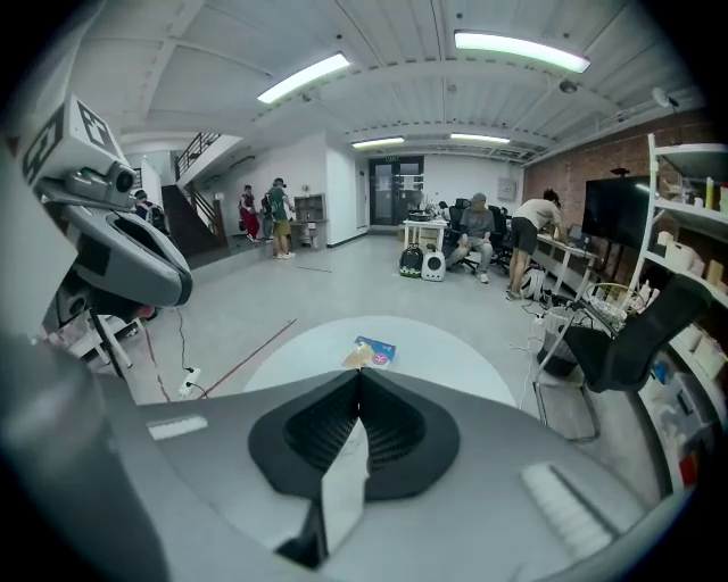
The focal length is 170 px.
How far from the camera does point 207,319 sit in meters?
1.466

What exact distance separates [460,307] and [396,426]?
189.1 centimetres

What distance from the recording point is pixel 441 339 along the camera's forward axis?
385mm

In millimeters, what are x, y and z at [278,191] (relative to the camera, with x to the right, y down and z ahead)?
(-1443, -1631, 2583)

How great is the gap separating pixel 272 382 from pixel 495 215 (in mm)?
3880

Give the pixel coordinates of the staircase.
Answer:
(198, 218)

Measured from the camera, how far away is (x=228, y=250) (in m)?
3.308

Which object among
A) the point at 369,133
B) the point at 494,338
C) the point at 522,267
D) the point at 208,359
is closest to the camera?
the point at 208,359

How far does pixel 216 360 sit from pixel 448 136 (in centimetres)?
530.6

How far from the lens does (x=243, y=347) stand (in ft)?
3.855

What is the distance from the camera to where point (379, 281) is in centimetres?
225.2

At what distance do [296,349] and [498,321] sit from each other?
1.822 meters

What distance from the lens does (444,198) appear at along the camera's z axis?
4.292m

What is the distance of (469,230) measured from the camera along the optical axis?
2233 mm

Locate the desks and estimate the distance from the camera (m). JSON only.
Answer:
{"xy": [428, 224], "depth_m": 2.169}

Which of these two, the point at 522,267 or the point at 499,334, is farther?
the point at 522,267

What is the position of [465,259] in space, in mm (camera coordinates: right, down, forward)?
(1717, -440, 2594)

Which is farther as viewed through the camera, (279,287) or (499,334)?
(279,287)

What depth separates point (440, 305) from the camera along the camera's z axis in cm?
171.3
